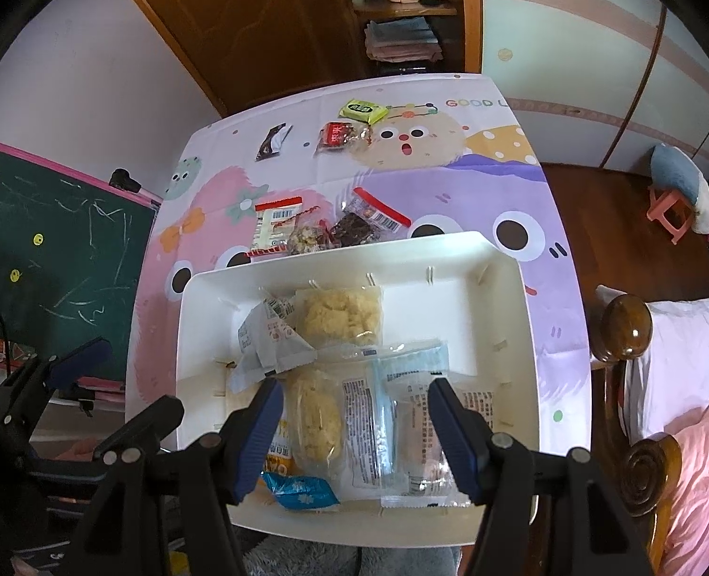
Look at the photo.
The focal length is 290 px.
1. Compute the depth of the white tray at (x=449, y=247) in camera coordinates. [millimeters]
236 millimeters, roughly.
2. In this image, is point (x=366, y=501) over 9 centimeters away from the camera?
yes
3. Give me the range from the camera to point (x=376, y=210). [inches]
The depth is 13.7 inches.
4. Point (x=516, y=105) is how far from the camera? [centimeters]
I'd estimate 78.8 centimeters.
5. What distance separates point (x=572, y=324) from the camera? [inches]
Estimated at 9.8 inches.
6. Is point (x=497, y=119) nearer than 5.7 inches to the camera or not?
no
